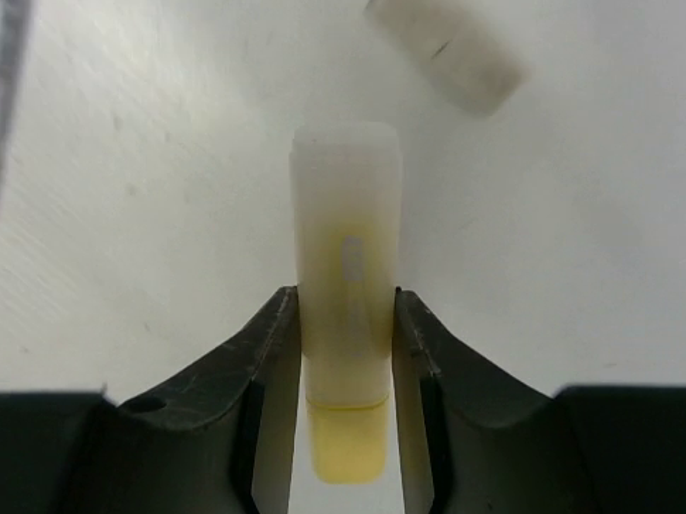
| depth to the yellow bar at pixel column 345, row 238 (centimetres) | 12.6 |
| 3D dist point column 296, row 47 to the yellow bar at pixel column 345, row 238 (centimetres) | 9.8 |
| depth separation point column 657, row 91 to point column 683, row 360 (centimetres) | 5.8 |
